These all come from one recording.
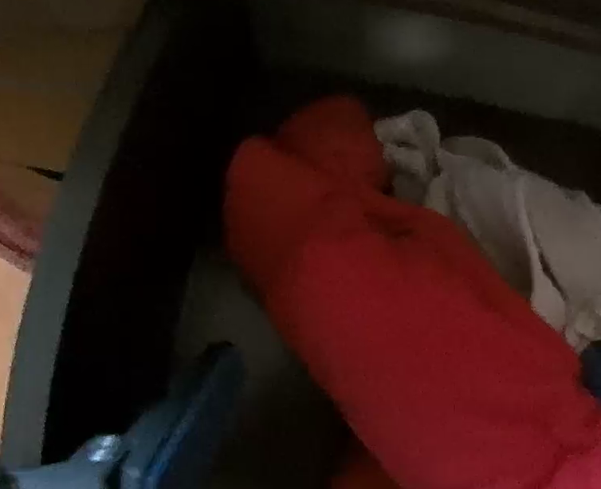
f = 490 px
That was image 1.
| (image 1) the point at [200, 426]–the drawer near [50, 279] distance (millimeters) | 46 |
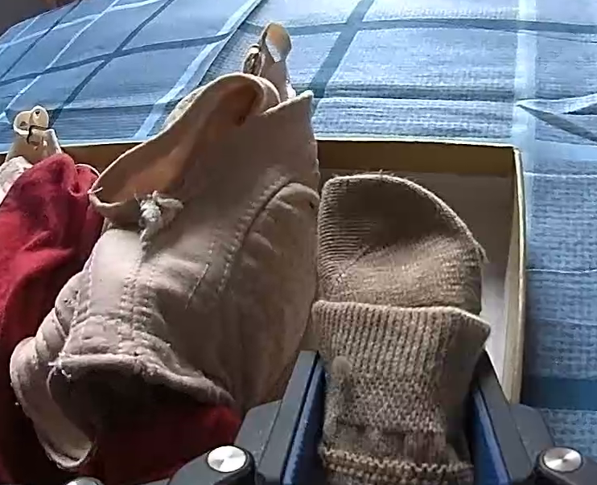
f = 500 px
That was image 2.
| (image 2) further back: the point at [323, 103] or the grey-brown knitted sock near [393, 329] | point at [323, 103] |
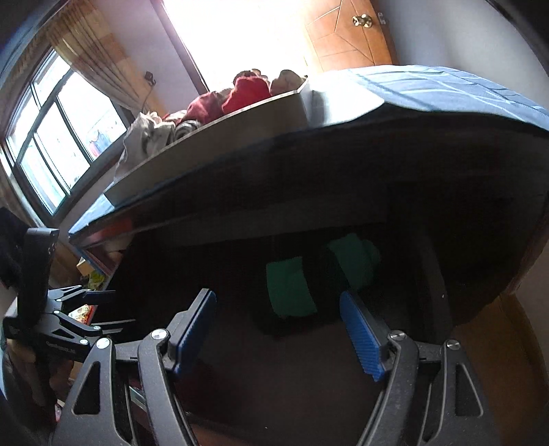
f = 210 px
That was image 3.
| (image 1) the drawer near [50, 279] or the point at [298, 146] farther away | point at [298, 146] |
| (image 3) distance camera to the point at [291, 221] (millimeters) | 268 |
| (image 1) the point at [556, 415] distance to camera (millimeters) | 81 |
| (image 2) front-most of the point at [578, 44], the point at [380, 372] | point at [380, 372] |
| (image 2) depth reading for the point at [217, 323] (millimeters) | 113 |
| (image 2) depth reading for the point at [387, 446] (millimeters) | 93 |
